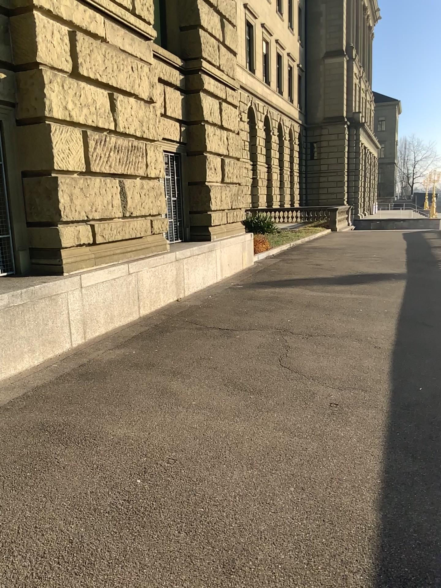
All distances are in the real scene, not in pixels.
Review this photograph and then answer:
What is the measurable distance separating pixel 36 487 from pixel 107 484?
371 mm

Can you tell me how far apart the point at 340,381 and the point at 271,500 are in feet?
5.75

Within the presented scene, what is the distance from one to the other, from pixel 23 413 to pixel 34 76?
327 cm

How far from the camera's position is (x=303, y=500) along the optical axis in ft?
8.02

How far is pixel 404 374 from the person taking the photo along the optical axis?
4.09 metres

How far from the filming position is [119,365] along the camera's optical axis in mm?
4398

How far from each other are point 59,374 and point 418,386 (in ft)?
9.62

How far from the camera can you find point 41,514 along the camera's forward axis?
7.63 feet

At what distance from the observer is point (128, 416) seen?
3367 millimetres

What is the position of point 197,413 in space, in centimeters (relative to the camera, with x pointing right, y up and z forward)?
(-15, -88, 342)

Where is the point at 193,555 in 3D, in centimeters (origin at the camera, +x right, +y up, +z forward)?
(-11, -115, 208)

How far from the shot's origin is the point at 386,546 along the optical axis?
2131mm

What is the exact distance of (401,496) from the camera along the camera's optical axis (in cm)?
249

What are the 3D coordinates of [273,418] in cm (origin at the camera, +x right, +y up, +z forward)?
(37, -90, 335)

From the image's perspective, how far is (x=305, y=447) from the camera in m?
2.95

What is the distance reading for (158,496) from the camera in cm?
246

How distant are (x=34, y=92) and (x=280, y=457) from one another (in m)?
4.09

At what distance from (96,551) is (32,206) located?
3.69 metres
